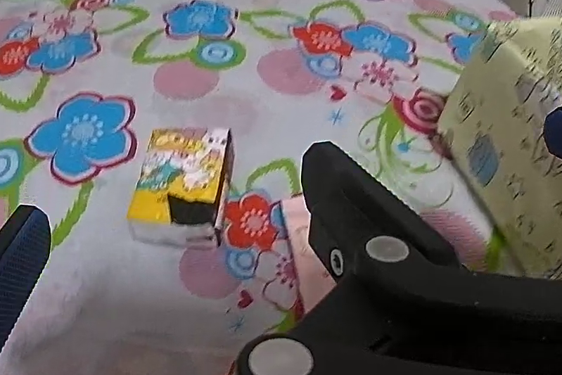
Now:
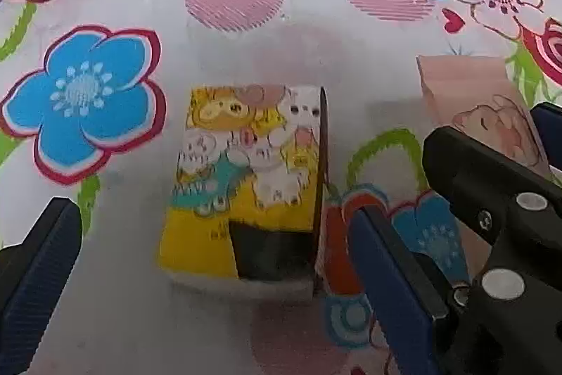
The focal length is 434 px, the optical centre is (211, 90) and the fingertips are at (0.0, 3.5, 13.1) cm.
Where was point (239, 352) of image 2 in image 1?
[171, 274]
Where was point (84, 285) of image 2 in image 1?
[80, 238]
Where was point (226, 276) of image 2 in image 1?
[164, 222]
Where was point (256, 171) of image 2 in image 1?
[185, 172]
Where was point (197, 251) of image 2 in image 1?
[148, 210]
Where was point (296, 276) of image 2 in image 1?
[203, 223]
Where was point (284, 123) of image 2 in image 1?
[204, 147]
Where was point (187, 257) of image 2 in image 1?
[143, 214]
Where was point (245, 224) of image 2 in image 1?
[176, 196]
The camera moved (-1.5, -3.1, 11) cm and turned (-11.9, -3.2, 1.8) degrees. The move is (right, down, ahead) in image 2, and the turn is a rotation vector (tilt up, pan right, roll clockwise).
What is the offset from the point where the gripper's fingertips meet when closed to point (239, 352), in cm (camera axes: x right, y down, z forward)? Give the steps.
Same point in image 1: (171, 274)
Lens distortion: too large to triangulate
Estimated depth ≈ 12.0 cm
Right of the camera ≈ 0.9 cm
Down from the camera ≈ 8.3 cm
From the fingertips = (right, down, depth) - fingertips = (0.9, 8.3, 12.0) - (0.0, 3.5, 13.1) = (0.9, 4.8, -1.1) cm
Between the fingers? no
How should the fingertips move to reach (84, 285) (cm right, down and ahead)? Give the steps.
Same point in image 1: (80, 238)
Lens distortion: large, but it has little effect on this depth
Corrected for the turn = (80, 238) rotated by (11.9, 3.2, -1.8) degrees = (115, 145)
Shift in y = 145 - 285 = -140 px
Pixels from centre = 145 - 90 = 55 px
Depth = (focal length × move down - pixels from centre × move ahead) / shift = (434 × (-3.1) - 55 × 11) / (-140) = (-1345.4 - 605) / (-140) = -1950.4 / (-140) = 13.9 cm
Right of the camera ≈ -4.5 cm
Down from the camera ≈ 7.0 cm
From the fingertips = (right, down, depth) - fingertips = (-4.5, 7.0, 13.9) - (0.0, 3.5, 13.1) = (-4.5, 3.5, 0.8) cm
Between the fingers? no
